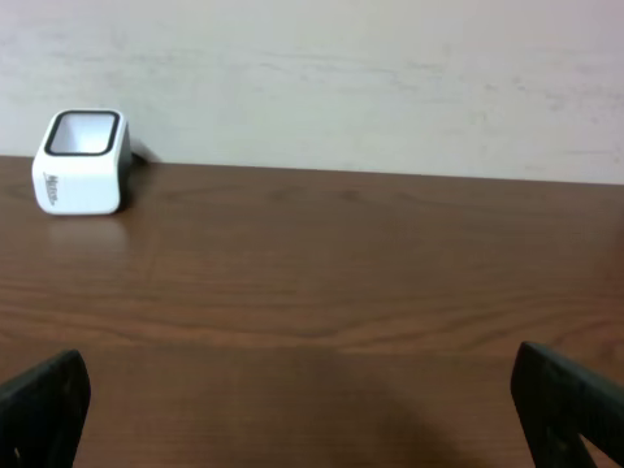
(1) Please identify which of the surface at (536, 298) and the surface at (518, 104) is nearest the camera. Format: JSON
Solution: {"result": "surface at (536, 298)"}
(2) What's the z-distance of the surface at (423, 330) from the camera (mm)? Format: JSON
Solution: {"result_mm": 353}
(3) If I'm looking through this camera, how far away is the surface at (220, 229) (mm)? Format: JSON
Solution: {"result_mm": 461}
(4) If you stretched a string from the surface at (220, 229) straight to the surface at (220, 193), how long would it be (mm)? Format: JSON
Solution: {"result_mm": 90}
